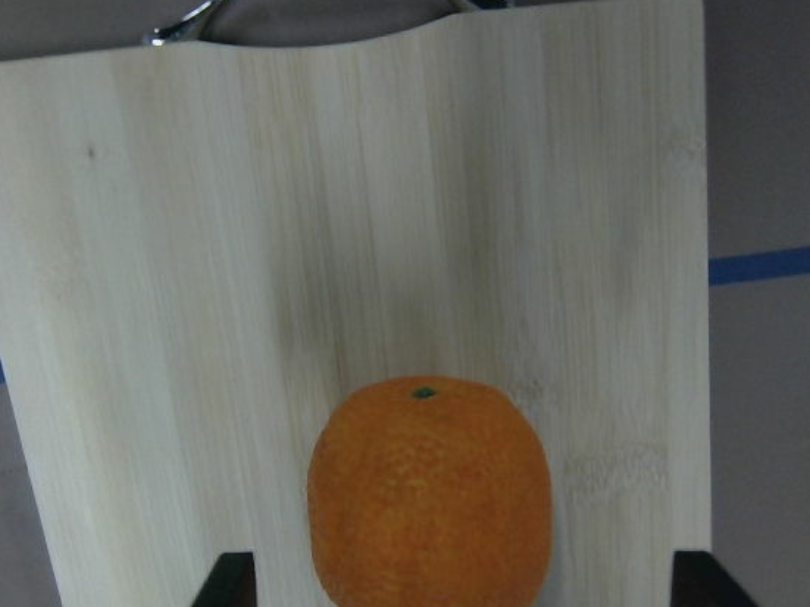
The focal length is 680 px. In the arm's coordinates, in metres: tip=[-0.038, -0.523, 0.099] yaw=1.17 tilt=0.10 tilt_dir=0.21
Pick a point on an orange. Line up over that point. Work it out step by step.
Orange: pixel (428, 484)
Where the gripper would land: (450, 536)
Error right in the image: about -0.005 m
Error up in the image: about 0.012 m
Image right, in the arm's axes = (cos(yaw), sin(yaw)) = (cos(1.17), sin(1.17)) = (0.390, 0.921)
Image up, in the arm's axes = (-sin(yaw), cos(yaw)) = (-0.921, 0.390)
Move = error right * image right + error up * image up = -0.005 * (0.390, 0.921) + 0.012 * (-0.921, 0.390) = (-0.013, 0.000) m
Goal = tip + move = (-0.038, -0.523) + (-0.013, 0.000) = (-0.051, -0.523) m
Length of the move = sqrt((-0.013)^2 + 0.000^2) = 0.013 m
Already lined up (within 0.02 m)? 0.013 < 0.02, so yes
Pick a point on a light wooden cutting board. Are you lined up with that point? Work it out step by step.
Light wooden cutting board: pixel (227, 237)
Where the gripper would land: (450, 536)
Error right in the image: about -0.065 m
Error up in the image: about 0.074 m
Image right, in the arm's axes = (cos(yaw), sin(yaw)) = (cos(1.17), sin(1.17)) = (0.390, 0.921)
Image up, in the arm's axes = (-sin(yaw), cos(yaw)) = (-0.921, 0.390)
Move = error right * image right + error up * image up = -0.065 * (0.390, 0.921) + 0.074 * (-0.921, 0.390) = (-0.094, -0.031) m
Goal = tip + move = (-0.038, -0.523) + (-0.094, -0.031) = (-0.132, -0.554) m
Length of the move = sqrt((-0.094)^2 + (-0.031)^2) = 0.099 m
Lined up (within 0.02 m)? 0.099 >= 0.02, so no
